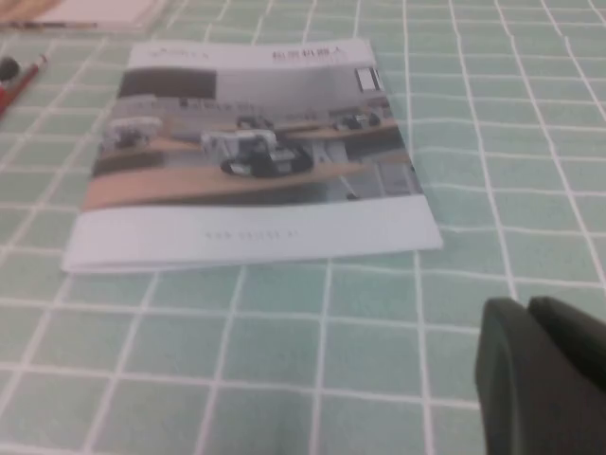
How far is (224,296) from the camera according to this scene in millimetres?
244
